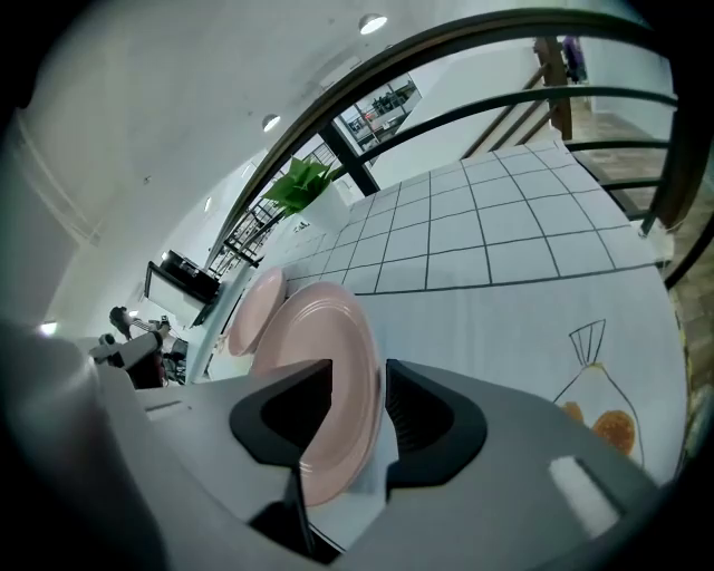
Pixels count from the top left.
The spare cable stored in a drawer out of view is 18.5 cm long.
Now determine: pixel (235, 145) or pixel (500, 370), which is farther from the camera?
=> Pixel (235, 145)
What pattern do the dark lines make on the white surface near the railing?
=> A grid of squares
Which is nearer to the camera, would you say: pixel (431, 365) or pixel (233, 145)?
=> Pixel (431, 365)
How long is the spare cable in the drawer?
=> 18.5 cm
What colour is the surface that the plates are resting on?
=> White
From the camera's point of view, which is nearer: pixel (430, 296) or the potted green plant at pixel (300, 185)?
=> Pixel (430, 296)
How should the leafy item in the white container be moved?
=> Hold it by the container and keep it upright
is pixel (407, 211) nearer to camera compared to pixel (425, 223)
(Y/N)
=> N
